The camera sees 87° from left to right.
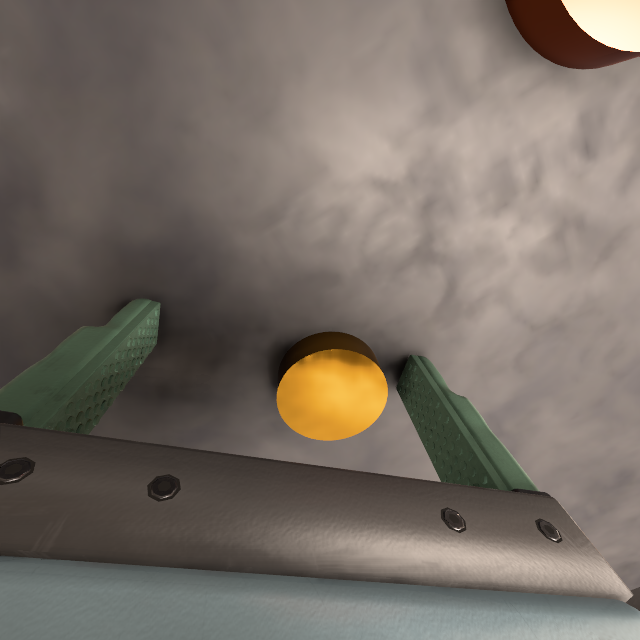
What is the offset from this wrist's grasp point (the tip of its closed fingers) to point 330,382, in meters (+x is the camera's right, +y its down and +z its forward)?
(0.018, 0.013, -0.010)

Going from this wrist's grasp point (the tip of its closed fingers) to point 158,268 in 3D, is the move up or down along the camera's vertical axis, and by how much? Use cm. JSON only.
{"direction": "up", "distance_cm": 3.3}

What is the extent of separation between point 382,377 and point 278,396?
0.147ft

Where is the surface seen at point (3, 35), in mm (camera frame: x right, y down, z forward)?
(-93, -84, 100)

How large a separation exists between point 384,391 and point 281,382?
4.5cm

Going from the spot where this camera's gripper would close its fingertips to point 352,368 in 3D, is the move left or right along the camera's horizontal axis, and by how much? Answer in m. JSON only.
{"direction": "right", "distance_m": 0.027}

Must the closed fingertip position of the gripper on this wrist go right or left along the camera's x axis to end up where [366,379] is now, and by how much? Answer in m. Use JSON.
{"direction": "right", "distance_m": 0.034}

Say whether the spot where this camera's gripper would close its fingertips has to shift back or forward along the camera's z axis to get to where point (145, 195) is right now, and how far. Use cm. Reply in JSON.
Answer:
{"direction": "back", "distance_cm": 3.1}

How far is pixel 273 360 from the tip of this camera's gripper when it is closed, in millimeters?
9

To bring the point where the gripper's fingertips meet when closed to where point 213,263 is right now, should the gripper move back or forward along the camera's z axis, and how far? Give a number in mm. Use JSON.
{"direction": "back", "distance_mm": 19}

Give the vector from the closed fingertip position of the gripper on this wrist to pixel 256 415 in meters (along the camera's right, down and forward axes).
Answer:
(-0.017, 0.034, 0.014)

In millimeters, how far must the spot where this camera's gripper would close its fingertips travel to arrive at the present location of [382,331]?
43

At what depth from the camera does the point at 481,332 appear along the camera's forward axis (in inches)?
6.16

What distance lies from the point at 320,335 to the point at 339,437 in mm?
49

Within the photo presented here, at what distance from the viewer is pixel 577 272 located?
0.485ft

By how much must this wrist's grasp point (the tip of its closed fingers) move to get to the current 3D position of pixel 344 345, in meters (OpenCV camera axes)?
(0.024, -0.002, -0.012)

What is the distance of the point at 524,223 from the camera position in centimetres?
13.7

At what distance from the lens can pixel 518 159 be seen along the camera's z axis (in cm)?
12.6

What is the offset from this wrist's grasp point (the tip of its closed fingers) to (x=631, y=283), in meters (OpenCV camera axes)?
(0.154, -0.029, 0.001)

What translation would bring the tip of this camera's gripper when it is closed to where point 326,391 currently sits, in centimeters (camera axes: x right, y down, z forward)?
(1.7, 1.7, -0.8)
